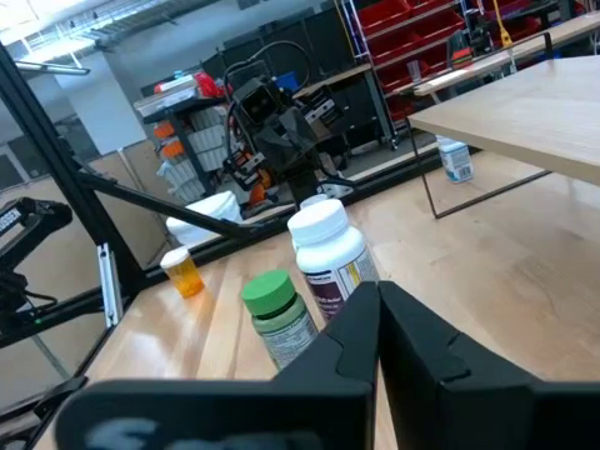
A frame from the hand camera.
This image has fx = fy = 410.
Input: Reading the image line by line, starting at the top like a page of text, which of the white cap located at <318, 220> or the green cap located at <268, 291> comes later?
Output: the green cap
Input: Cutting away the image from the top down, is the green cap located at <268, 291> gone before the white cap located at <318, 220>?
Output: no
